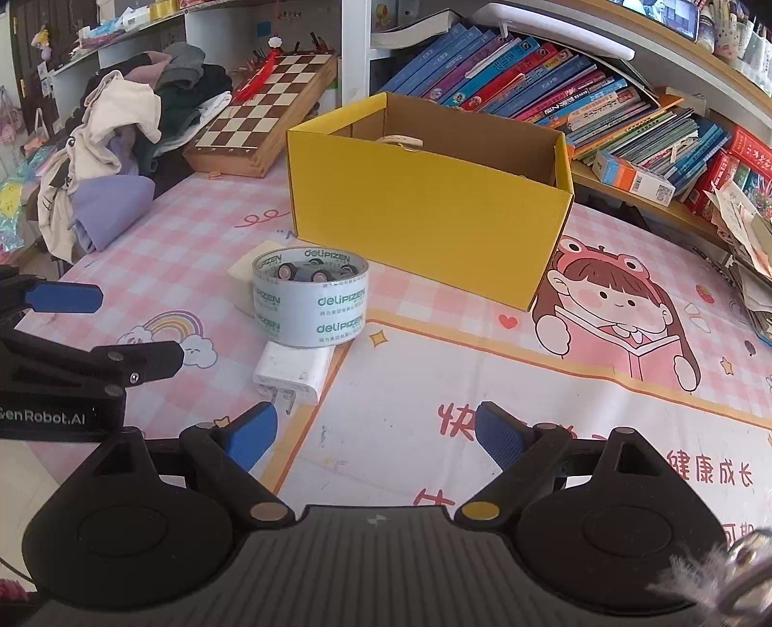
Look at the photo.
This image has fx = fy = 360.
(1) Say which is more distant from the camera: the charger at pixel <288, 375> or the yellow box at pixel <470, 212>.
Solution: yellow box
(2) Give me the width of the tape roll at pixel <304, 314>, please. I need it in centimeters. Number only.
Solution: 7.5
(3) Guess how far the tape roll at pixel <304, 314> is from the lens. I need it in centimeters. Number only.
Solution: 22.1
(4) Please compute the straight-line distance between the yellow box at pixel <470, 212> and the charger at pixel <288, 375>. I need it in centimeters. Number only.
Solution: 17.7
